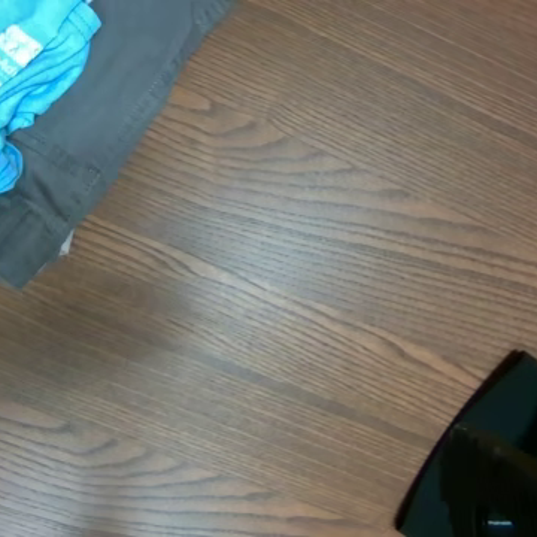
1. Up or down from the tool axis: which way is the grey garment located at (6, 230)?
down
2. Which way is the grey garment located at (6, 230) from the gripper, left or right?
left
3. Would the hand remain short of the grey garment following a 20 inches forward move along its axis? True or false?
false
